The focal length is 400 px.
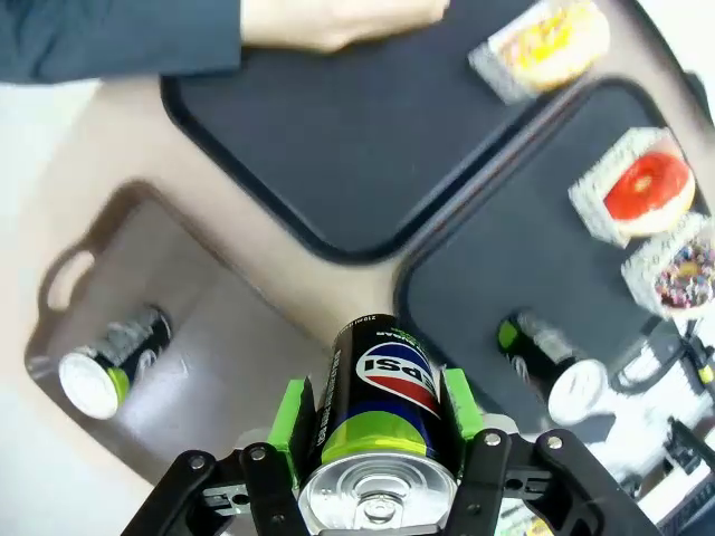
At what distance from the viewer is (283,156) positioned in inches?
12.11

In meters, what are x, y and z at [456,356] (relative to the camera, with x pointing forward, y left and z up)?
(0.374, -0.087, -0.065)

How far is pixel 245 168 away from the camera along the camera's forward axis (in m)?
0.309

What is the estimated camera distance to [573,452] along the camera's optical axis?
0.295 feet

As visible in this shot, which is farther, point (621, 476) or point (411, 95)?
point (621, 476)

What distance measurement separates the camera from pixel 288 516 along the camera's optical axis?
0.077m

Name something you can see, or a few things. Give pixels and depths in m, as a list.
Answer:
- black drink can [380, 385]: 0.127 m

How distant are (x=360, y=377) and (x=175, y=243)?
0.853 ft

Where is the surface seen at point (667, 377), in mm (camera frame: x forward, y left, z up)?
(613, -584, -173)

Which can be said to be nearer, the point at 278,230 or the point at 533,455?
the point at 533,455

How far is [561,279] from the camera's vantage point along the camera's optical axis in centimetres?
35.8

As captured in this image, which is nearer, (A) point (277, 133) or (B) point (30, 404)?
(A) point (277, 133)

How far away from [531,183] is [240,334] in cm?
29.3

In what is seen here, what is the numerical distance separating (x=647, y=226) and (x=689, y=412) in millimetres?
716

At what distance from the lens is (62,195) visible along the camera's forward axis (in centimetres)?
30.2

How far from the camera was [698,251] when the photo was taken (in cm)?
29.9

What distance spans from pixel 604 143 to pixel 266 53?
1.024 feet

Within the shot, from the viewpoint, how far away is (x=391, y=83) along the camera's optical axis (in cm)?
29.4
